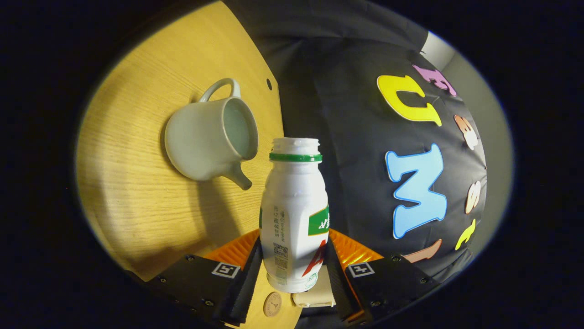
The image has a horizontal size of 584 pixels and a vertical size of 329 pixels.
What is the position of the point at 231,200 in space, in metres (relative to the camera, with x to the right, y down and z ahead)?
(-0.097, 0.058, 0.208)

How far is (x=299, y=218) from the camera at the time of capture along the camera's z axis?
0.083 m

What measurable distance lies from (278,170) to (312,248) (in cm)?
7.0

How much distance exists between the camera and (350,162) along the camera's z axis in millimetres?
457

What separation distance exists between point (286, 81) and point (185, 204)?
0.632 meters

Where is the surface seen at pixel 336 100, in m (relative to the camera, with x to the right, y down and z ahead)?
(0.171, -0.301, 0.500)

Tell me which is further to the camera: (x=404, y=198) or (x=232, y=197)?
(x=404, y=198)

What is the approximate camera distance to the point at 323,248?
10.0cm

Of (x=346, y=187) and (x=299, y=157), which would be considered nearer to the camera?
(x=299, y=157)

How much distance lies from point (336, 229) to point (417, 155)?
0.423 metres

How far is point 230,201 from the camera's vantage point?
20.6cm

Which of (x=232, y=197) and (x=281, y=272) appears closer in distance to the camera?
(x=281, y=272)

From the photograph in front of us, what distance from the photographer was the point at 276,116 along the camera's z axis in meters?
0.508

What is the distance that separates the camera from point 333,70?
1.601 ft

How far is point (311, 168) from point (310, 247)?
0.213 ft

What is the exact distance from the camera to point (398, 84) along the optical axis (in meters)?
0.425

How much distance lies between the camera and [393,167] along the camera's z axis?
40.8 cm
